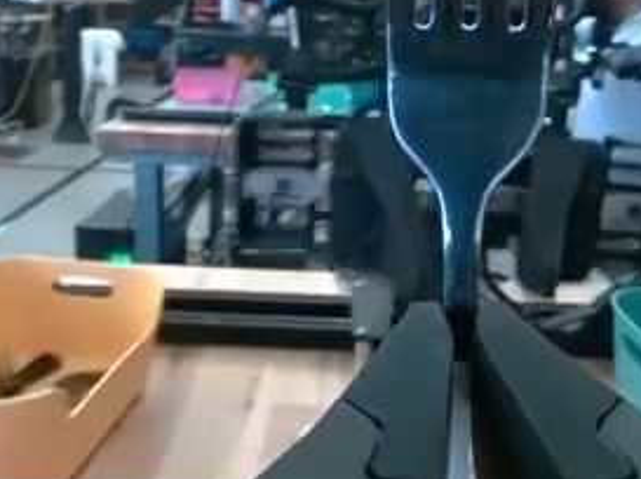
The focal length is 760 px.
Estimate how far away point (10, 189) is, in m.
4.011
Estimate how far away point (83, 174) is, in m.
4.338
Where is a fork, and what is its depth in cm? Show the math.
Pixel: (466, 64)
Endpoints: (388, 55), (545, 69)
Apparent size = sqrt((545 - 388)^2 + (69 - 55)^2) = 158 px
True size ≈ 2.3 cm
Distance from the camera = focal length * true size / apparent size = 760 * 2.3 / 158 = 11.1 cm
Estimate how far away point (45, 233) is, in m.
3.371
